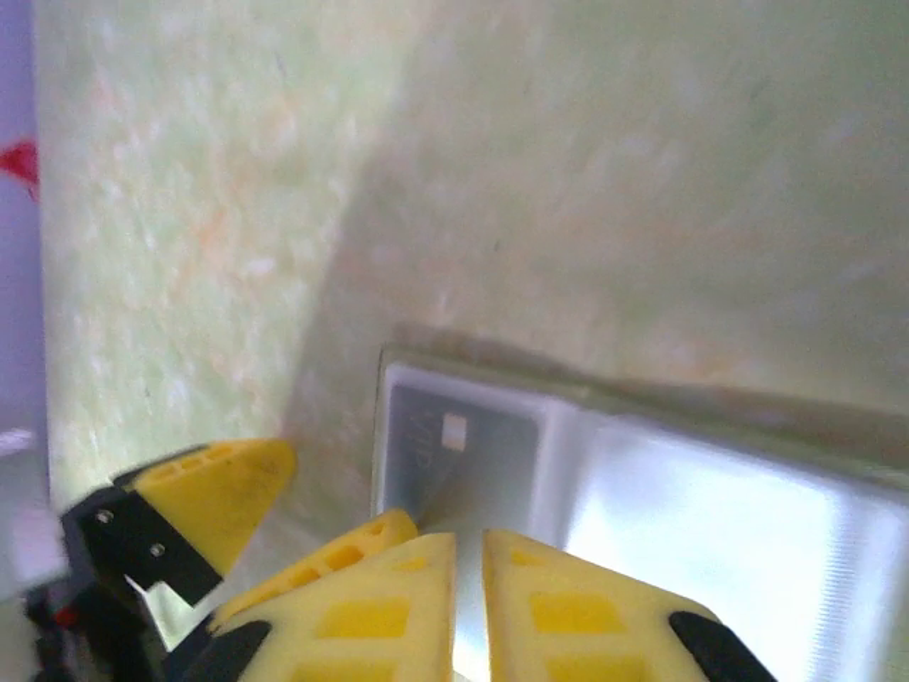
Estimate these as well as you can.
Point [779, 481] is 15 mm above the table.
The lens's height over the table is 150 mm.
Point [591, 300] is 0 mm above the table.
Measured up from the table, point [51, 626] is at 102 mm.
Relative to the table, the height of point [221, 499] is 32 mm.
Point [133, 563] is 65 mm above the table.
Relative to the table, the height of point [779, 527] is 16 mm.
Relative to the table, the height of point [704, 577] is 15 mm.
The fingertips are 79 mm off the table.
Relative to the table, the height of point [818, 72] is 0 mm.
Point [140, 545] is 62 mm above the table.
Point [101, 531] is 74 mm above the table.
